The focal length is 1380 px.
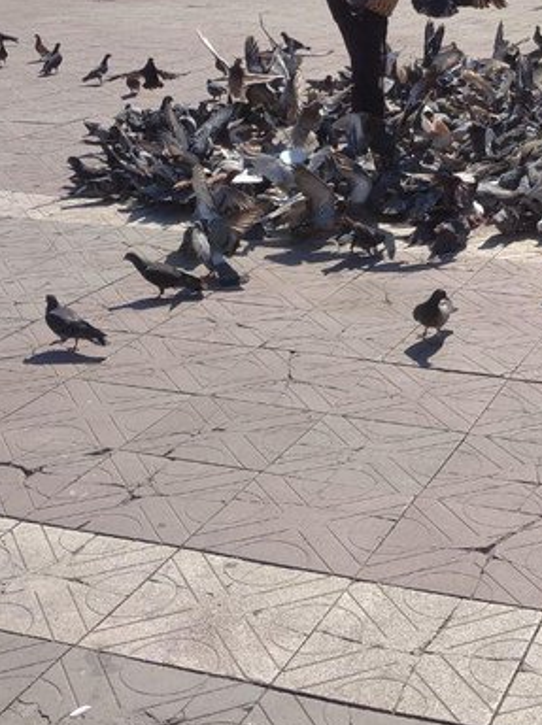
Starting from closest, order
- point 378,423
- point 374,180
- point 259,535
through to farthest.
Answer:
point 259,535
point 378,423
point 374,180

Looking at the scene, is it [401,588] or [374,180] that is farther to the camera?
[374,180]

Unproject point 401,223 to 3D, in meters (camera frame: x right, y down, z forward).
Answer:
(0.69, -0.73, 7.27)

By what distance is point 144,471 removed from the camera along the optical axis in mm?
4427

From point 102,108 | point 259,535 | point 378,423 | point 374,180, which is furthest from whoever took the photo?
point 102,108

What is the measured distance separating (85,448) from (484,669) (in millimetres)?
1790

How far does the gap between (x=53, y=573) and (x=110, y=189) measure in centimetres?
446

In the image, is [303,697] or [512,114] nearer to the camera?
[303,697]

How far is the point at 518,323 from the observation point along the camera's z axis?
18.5 ft

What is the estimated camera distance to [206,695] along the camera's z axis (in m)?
3.26

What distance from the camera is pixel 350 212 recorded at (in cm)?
723

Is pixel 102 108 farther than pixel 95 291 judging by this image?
Yes

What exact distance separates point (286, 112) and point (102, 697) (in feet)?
19.1

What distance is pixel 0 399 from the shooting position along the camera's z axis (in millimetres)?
5088

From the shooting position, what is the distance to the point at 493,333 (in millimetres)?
5530

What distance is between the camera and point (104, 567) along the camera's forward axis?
12.7 feet

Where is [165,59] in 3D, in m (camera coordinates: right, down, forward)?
(-1.01, -2.88, 13.09)

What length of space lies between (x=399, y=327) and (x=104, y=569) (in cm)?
216

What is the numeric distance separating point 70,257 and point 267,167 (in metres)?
1.16

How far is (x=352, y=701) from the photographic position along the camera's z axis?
3.20 meters

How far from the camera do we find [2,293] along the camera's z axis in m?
6.31

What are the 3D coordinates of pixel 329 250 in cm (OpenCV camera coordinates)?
(29, -56, 689)

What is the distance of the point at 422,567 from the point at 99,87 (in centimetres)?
859
